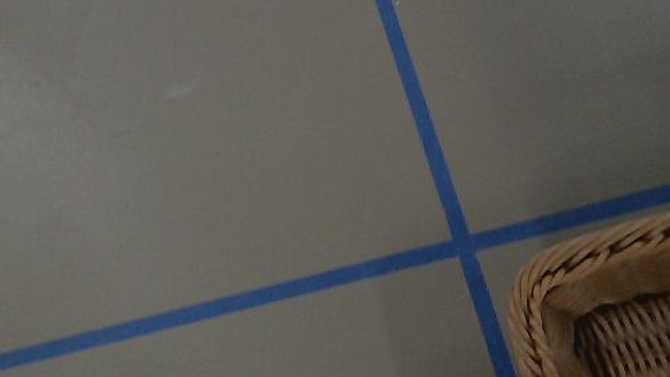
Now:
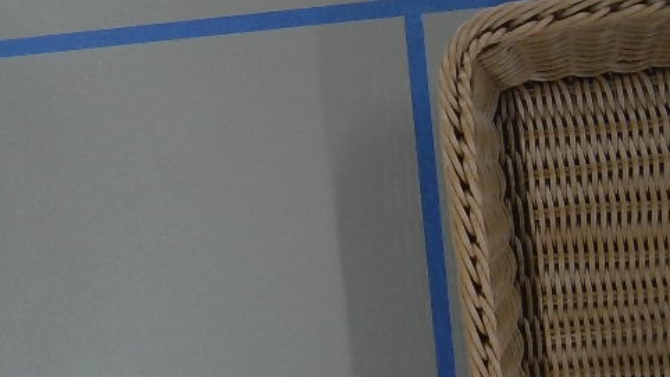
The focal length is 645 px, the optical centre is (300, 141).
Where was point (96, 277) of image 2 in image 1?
out of view
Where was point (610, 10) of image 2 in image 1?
[665, 236]
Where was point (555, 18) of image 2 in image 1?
[612, 252]
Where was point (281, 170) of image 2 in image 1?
out of view
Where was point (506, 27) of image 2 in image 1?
[565, 267]
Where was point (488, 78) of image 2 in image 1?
[559, 314]
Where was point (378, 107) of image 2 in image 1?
[453, 352]
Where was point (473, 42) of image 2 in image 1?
[535, 287]
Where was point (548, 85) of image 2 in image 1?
[621, 307]
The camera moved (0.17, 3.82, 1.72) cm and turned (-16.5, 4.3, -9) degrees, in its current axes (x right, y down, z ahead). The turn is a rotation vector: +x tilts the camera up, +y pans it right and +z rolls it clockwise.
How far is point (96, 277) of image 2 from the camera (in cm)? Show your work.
In image 1: out of view, so can't triangulate
Depth ≈ 37.2 cm
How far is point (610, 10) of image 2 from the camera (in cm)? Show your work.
In image 1: (665, 236)
Lens distortion: small
Without the rotation = (665, 236) rotated by (16.5, -4.3, 9) degrees = (596, 99)
Disparity in y = 99 - 10 = 89 px
Pixels from centre = 99 - 141 = -42 px
Depth = (focal length * move down - pixels from centre * move ahead) / disparity = (645 * 3.82 - (-42) * 1.72) / 89 = (2463.9 - (-72.24)) / 89 = 2536.14 / 89 = 28.5 cm
